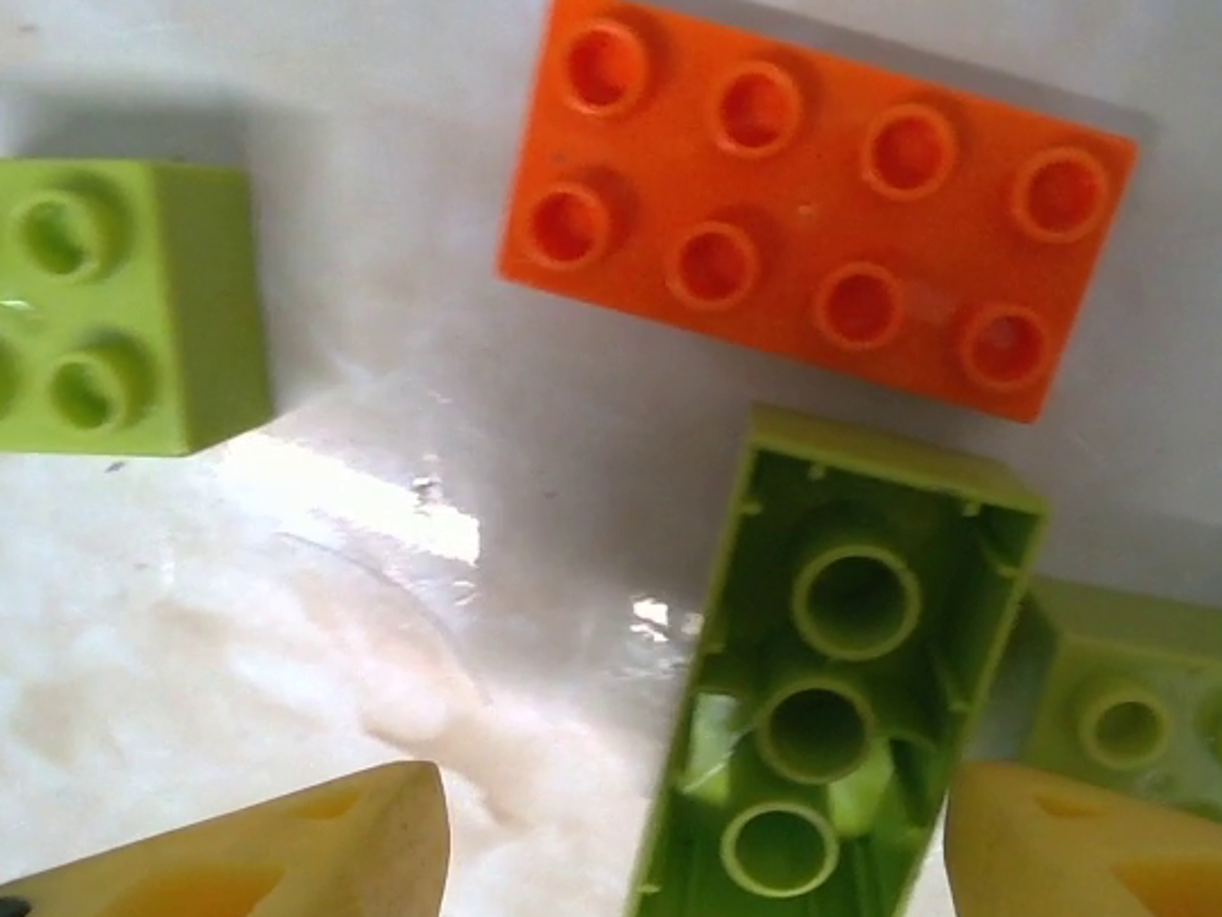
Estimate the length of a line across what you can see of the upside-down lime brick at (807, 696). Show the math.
Real size ≈ 3.1 cm
Edges: (694, 667), (968, 739)
Size in the image = √((968 - 694)² + (739 - 667)²) = 283 px
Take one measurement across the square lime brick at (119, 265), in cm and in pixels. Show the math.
Real size ≈ 3.1 cm
Edges: (119, 159), (119, 456)
Size in the image = 456 - 159 = 297 px
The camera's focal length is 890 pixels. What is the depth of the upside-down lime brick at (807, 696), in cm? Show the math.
Depth = focal length × real size / size in the image = 890 × 3.1 / 283 = 9.7 cm
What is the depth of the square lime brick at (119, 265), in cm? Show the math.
Depth = focal length × real size / size in the image = 890 × 3.1 / 297 = 9.3 cm
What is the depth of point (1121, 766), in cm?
9.7
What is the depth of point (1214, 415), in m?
0.107
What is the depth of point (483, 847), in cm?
13.1
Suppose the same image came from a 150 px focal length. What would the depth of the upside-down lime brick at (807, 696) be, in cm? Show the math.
Depth = focal length × real size / size in the image = 150 × 3.1 / 283 = 1.6 cm
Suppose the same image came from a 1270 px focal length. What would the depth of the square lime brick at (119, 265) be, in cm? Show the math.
Depth = focal length × real size / size in the image = 1270 × 3.1 / 297 = 13.3 cm
